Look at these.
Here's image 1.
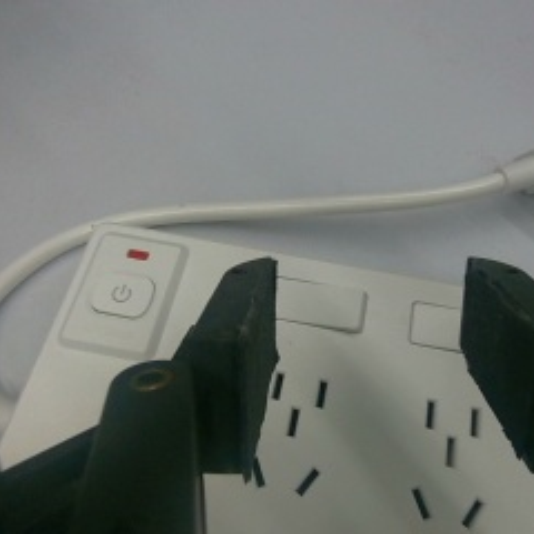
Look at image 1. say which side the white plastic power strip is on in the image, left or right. right
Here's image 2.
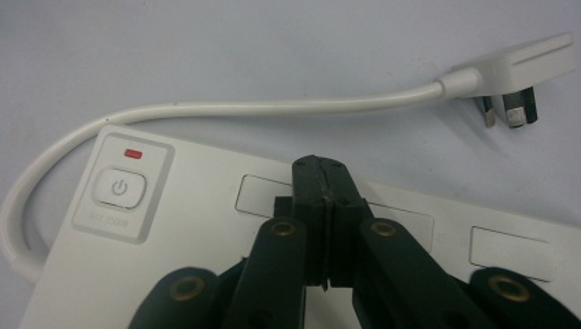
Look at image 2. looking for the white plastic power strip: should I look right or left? left
